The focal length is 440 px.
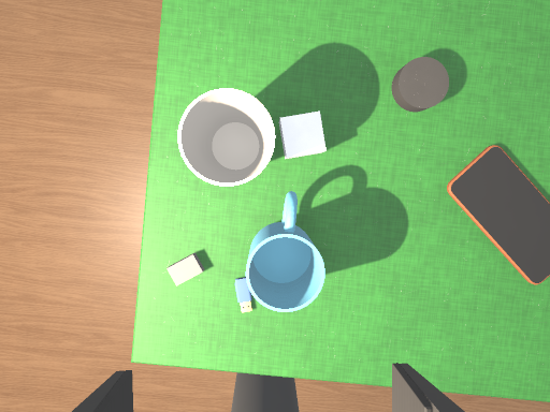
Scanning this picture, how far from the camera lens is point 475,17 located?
478mm

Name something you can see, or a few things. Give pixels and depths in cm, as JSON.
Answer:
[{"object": "plug", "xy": [243, 294], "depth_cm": 48.7}, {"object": "mug", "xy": [285, 264], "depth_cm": 48.9}, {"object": "cup", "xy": [226, 137], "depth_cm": 47.8}, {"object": "cap", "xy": [420, 84], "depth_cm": 45.6}, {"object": "block", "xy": [302, 134], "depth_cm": 44.3}, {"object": "phone", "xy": [506, 210], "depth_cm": 48.5}]

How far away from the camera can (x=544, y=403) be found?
137.5cm

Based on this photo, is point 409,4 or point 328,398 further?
point 328,398

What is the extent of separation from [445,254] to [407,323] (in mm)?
88

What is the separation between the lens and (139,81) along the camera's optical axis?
4.205ft

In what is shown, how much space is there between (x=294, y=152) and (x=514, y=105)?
0.253m

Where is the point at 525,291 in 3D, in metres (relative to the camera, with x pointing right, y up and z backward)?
(0.284, -0.097, -0.500)

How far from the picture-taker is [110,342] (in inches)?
52.55

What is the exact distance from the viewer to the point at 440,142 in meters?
0.487

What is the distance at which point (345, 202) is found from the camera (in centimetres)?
48.9

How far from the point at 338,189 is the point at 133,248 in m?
0.973

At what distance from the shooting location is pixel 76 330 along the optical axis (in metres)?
1.330

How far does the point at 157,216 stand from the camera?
1.596 ft

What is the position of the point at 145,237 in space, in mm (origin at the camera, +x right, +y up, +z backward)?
(-143, -35, -488)

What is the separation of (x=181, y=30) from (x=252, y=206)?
0.204 meters

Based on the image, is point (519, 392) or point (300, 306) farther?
point (519, 392)

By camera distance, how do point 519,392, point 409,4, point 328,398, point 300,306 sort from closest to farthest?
point 300,306 → point 409,4 → point 519,392 → point 328,398
